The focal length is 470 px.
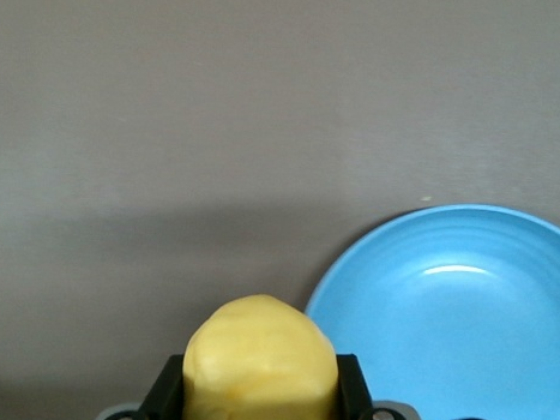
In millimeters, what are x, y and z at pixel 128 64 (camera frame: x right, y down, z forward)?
(-102, -98, 314)

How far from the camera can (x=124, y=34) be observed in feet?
1.030

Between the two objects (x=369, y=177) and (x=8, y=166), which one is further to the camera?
(x=8, y=166)

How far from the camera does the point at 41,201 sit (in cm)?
32.6

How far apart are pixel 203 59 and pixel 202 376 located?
0.744 feet

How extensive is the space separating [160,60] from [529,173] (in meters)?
0.247

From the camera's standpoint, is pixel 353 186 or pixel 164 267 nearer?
pixel 353 186

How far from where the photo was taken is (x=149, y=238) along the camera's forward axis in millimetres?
315

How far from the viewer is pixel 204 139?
0.307 meters

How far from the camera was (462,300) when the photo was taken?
27.7cm

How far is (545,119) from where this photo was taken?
0.275m

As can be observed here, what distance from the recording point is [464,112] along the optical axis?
0.925ft

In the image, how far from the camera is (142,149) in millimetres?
314

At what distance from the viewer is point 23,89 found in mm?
326

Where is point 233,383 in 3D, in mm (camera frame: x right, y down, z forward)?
(-13, 49, 131)

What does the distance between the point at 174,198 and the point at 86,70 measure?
10.7 cm

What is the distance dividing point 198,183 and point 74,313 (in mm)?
127

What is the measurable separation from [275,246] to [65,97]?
6.98 inches

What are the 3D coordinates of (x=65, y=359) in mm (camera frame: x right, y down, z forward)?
(-150, 104, 327)

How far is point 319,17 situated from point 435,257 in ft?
0.548
